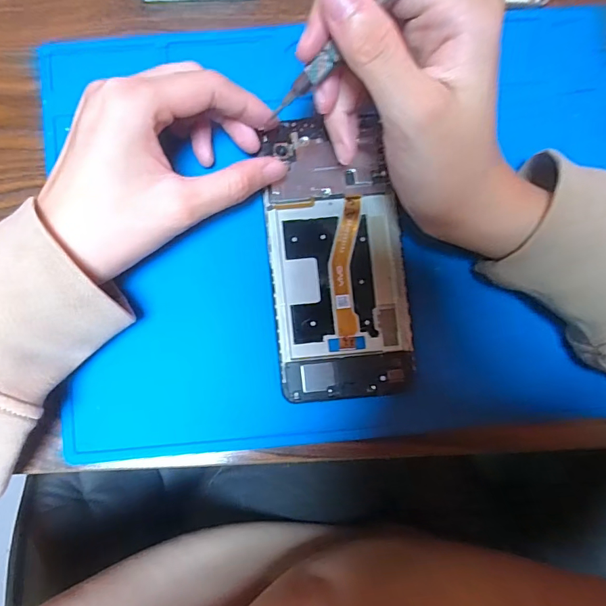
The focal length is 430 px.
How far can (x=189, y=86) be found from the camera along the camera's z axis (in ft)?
0.60

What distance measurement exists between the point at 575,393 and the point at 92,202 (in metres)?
0.27

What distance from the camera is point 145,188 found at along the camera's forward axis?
0.595 feet

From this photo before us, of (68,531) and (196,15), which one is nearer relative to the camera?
(196,15)

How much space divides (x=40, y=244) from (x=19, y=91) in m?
0.12

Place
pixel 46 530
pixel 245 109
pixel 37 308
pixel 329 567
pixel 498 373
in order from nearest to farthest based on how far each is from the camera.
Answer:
1. pixel 37 308
2. pixel 245 109
3. pixel 498 373
4. pixel 329 567
5. pixel 46 530

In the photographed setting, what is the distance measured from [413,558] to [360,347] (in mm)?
191

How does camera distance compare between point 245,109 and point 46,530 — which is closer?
point 245,109

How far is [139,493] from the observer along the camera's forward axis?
1.374ft

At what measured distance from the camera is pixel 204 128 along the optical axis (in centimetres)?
22.3

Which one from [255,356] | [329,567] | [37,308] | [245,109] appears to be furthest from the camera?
[329,567]

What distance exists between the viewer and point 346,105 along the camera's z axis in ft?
0.69

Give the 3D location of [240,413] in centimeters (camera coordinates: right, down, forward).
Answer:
(-3.5, 6.1, 22.9)

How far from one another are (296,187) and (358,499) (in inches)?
13.33

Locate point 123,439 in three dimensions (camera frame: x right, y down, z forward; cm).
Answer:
(-9.7, 7.4, 21.6)

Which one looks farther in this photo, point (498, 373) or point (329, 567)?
point (329, 567)

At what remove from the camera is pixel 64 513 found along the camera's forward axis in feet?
1.24

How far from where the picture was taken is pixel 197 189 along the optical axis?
0.19 m

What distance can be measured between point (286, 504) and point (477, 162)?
1.072ft

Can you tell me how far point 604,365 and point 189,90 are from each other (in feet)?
0.76

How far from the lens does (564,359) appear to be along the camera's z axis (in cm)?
25.6

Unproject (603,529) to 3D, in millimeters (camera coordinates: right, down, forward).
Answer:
(299, 232, 471)

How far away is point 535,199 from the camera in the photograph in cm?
20.7
